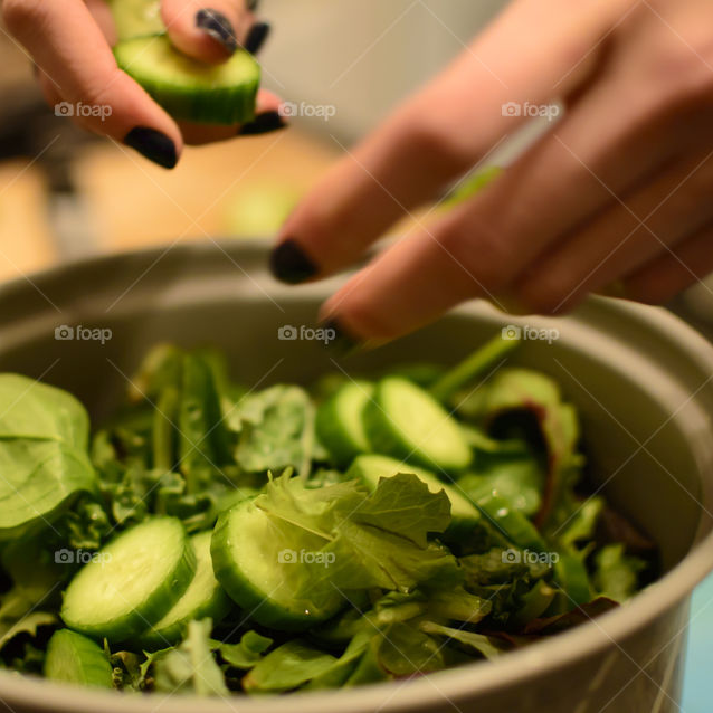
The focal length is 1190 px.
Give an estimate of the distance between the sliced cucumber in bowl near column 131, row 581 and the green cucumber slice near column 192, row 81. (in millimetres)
roughly 133 mm
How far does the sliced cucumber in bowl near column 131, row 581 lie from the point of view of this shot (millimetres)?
roughly 306 mm
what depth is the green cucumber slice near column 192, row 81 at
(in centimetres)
roughly 31.9 cm
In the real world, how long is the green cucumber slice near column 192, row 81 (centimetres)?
roughly 4.0 cm
